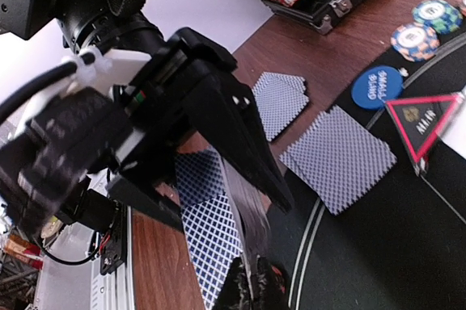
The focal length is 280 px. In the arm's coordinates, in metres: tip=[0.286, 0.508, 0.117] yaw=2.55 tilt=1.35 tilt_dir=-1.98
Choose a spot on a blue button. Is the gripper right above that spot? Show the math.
Blue button: at (378, 86)
Going straight down, the gripper lands at: (251, 267)
Gap right in the picture ≈ 0.077 m
Gap up in the picture ≈ 0.153 m
Picture right, in the arm's axes = (cos(yaw), sin(yaw)) = (cos(2.55), sin(2.55)) = (-0.830, 0.558)
Picture up, in the arm's axes = (-sin(yaw), cos(yaw)) = (-0.558, -0.830)
Move = gap right × picture right + gap up × picture up = 0.077 × (-0.830, 0.558) + 0.153 × (-0.558, -0.830) = (-0.149, -0.084) m
Target = tip + move = (0.286, 0.508) + (-0.149, -0.084) = (0.137, 0.424) m
Length of the move = √((-0.149)² + (-0.084)²) = 0.171 m
Lined up (within 0.02 m)? 0.171 ≥ 0.02, so no
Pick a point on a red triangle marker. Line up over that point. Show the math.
Red triangle marker: at (421, 119)
Going straight down, the gripper lands at: (251, 267)
Gap right in the picture ≈ 0.091 m
Gap up in the picture ≈ 0.094 m
Picture right, in the arm's axes = (cos(yaw), sin(yaw)) = (cos(2.55), sin(2.55)) = (-0.830, 0.558)
Picture up, in the arm's axes = (-sin(yaw), cos(yaw)) = (-0.558, -0.830)
Move = gap right × picture right + gap up × picture up = 0.091 × (-0.830, 0.558) + 0.094 × (-0.558, -0.830) = (-0.128, -0.027) m
Target = tip + move = (0.286, 0.508) + (-0.128, -0.027) = (0.158, 0.481) m
Length of the move = √((-0.128)² + (-0.027)²) = 0.131 m
Already lined up (within 0.02 m)? 0.131 ≥ 0.02, so no
